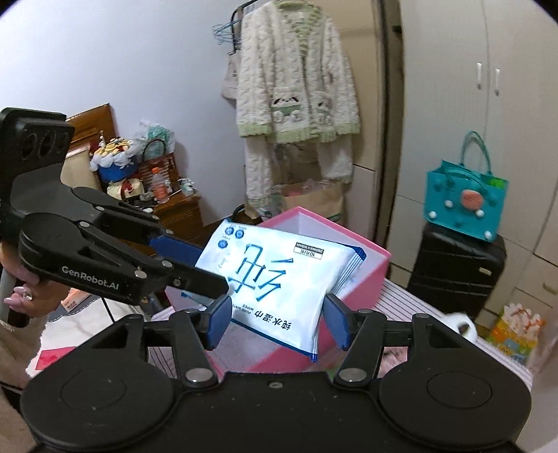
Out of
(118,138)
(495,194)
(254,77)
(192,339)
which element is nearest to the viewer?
(192,339)

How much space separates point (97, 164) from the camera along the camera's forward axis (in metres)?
1.00

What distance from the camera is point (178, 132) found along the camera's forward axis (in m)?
1.35

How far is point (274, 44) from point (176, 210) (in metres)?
0.87

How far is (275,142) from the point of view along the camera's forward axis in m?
1.03

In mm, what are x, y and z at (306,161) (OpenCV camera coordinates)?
(191, -491, 1521)

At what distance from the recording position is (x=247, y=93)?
0.87 m

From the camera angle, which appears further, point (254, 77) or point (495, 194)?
point (254, 77)

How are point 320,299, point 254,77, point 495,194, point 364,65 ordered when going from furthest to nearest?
point 364,65 → point 254,77 → point 495,194 → point 320,299

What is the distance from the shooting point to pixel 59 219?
123mm

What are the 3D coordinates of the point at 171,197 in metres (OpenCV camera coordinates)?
(-0.508, -0.221, 1.206)

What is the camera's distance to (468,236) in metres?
0.75

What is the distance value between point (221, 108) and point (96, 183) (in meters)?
0.86

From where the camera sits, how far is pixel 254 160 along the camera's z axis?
3.558 ft

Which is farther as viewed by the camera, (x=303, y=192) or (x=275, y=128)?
(x=303, y=192)

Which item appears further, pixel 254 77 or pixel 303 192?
pixel 303 192

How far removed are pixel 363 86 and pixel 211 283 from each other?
1253 mm

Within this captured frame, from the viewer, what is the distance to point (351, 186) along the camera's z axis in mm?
1407

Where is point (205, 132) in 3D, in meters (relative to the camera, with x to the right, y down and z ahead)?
(-0.420, -0.668, 1.450)

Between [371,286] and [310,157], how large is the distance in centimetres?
125.4

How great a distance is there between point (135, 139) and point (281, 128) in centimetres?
75.9

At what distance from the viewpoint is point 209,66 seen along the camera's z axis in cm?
124.0

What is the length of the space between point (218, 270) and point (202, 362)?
5.44 inches
